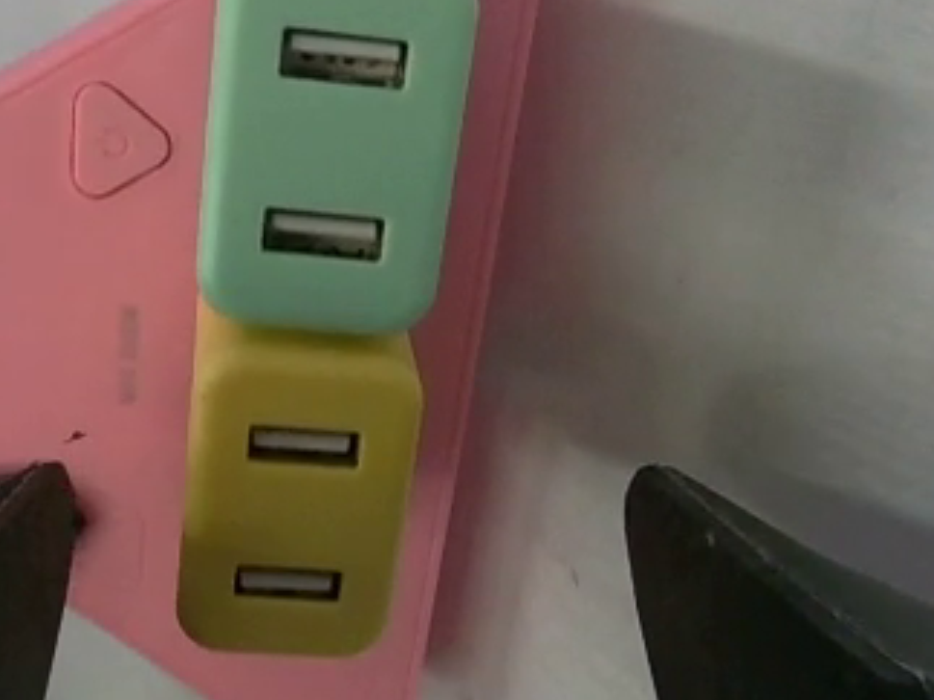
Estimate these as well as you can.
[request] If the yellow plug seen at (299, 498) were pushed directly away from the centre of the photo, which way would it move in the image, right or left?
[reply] left
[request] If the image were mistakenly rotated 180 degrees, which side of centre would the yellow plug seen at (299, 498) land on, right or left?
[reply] right
